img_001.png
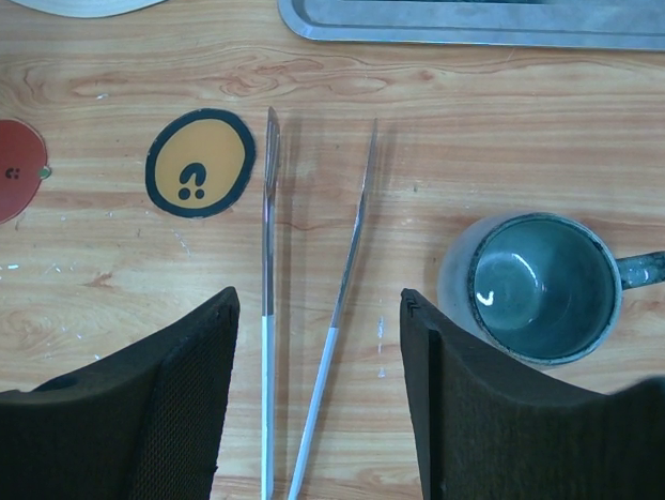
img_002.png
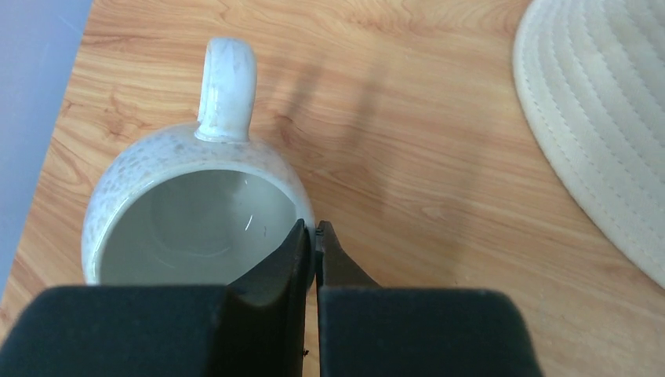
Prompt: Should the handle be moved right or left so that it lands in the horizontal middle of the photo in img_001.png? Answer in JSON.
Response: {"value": "left"}

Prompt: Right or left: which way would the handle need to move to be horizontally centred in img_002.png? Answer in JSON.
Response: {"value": "right"}

